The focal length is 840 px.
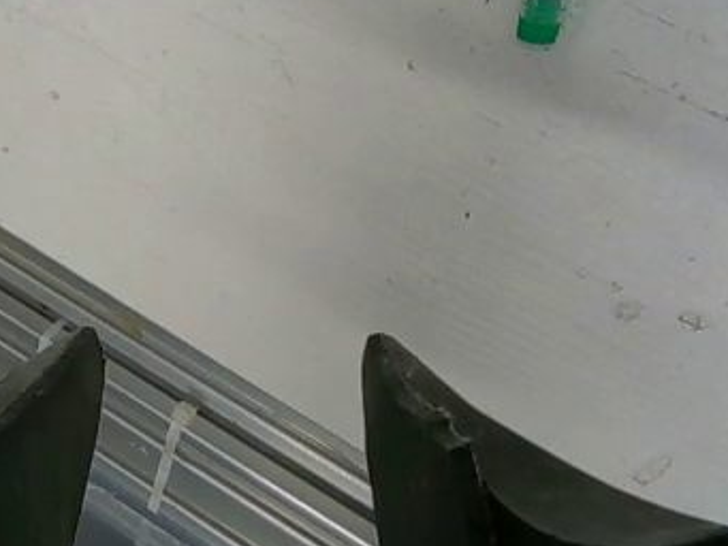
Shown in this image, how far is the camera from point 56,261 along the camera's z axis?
0.31 metres

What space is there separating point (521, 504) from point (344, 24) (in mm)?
165

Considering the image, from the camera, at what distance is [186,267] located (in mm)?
284

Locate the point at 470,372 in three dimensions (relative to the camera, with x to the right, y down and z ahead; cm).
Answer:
(3.1, 3.0, 25.8)

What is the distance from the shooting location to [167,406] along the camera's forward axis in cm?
33.4

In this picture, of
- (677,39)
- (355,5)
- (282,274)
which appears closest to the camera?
(677,39)

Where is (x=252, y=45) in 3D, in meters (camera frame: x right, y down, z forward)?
(-0.031, -0.064, 0.232)

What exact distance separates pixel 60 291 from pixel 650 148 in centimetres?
22.5

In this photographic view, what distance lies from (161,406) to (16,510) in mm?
243

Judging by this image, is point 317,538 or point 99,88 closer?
point 99,88

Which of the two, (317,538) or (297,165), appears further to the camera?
(317,538)

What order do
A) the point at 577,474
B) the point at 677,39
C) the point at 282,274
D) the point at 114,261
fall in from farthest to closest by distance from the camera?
1. the point at 114,261
2. the point at 282,274
3. the point at 677,39
4. the point at 577,474

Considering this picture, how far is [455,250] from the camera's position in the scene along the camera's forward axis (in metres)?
0.24

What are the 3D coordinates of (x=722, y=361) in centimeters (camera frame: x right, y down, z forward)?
(9.1, 2.3, 22.5)

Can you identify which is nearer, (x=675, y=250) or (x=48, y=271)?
(x=675, y=250)

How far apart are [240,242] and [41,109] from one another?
0.274 feet

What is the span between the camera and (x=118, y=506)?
37.5 centimetres

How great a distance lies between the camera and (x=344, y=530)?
1.054 ft

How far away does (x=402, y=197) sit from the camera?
0.24 metres

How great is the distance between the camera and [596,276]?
0.23 meters

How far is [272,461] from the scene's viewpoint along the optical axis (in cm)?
32.2

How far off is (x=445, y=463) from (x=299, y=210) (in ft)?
0.55
